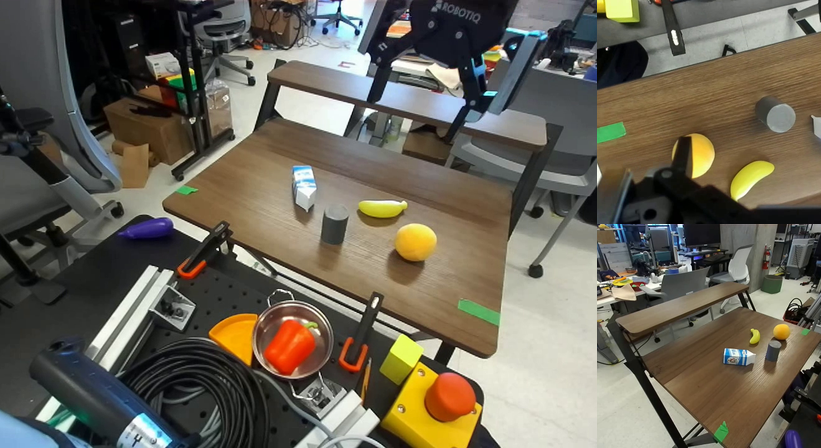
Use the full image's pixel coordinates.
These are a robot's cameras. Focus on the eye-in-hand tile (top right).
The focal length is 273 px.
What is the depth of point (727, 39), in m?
1.150
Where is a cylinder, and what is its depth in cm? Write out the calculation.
Position in the image: (776, 114)
Opposite edges: (767, 126), (782, 102)
Span in the image = √((782 − 767)² + (126 − 102)²) = 28 px
Actual span ≈ 4.1 cm
Depth = focal length × actual span ÷ span in the image = 273 × 4.1 ÷ 28 = 40.0 cm
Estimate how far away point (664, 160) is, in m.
0.458
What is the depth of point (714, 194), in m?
0.094
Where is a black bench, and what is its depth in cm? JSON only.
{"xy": [722, 8], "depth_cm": 39.7}
